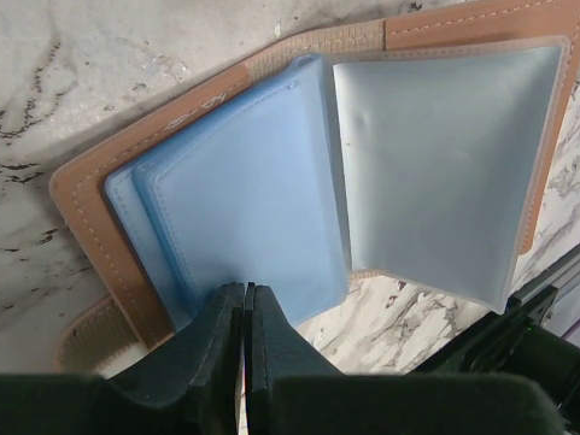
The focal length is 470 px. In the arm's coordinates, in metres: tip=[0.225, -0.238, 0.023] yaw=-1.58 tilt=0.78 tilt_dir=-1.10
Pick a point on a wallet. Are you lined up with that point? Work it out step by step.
Wallet: at (411, 172)
Where the gripper would land, going straight down: (245, 295)
Gap right in the picture: about 0.053 m
Gap up in the picture: about 0.032 m
Picture right, in the arm's axes = (cos(yaw), sin(yaw)) = (cos(-1.58), sin(-1.58)) = (-0.009, -1.000)
Picture up, in the arm's axes = (-sin(yaw), cos(yaw)) = (1.000, -0.009)
Move = gap right * picture right + gap up * picture up = 0.053 * (-0.009, -1.000) + 0.032 * (1.000, -0.009) = (0.032, -0.053) m
New position = tip + move = (0.225, -0.238) + (0.032, -0.053) = (0.257, -0.291) m
Distance to move = sqrt(0.032^2 + (-0.053)^2) = 0.062 m
Lined up (within 0.02 m)? 0.062 >= 0.02, so no
